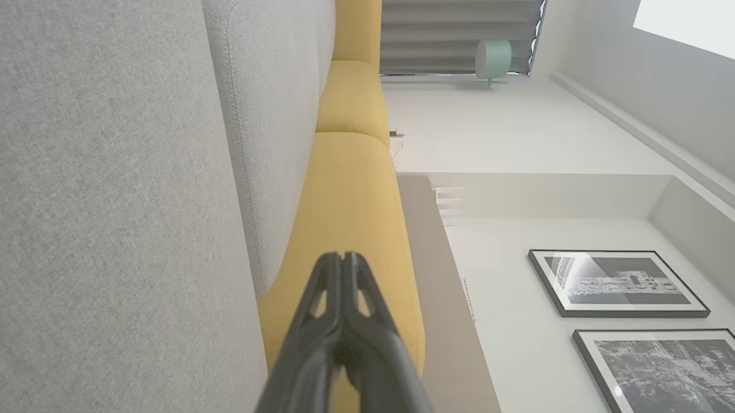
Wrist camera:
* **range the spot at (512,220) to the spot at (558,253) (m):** 0.3
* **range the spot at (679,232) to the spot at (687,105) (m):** 0.9
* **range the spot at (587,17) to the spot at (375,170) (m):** 3.0
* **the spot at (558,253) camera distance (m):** 2.0
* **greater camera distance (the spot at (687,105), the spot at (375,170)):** spot at (687,105)
